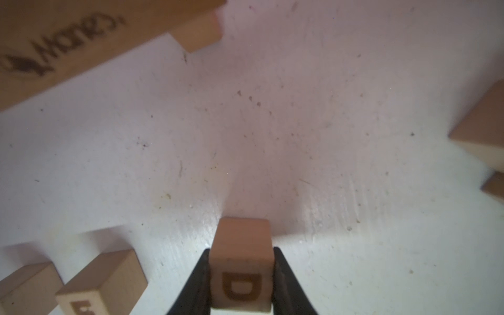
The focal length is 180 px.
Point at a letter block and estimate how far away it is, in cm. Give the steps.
Pixel: (240, 257)
Edges: (209, 262), (273, 266)
Apparent size = sqrt((273 - 209)^2 + (266 - 262)^2) = 64 px
True size: about 2.8 cm
Distance = focal length * true size / apparent size = 180 * 2.8 / 64 = 7.9 cm
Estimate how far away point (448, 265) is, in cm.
10.3
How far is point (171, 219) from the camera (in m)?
0.12
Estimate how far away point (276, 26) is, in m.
0.09
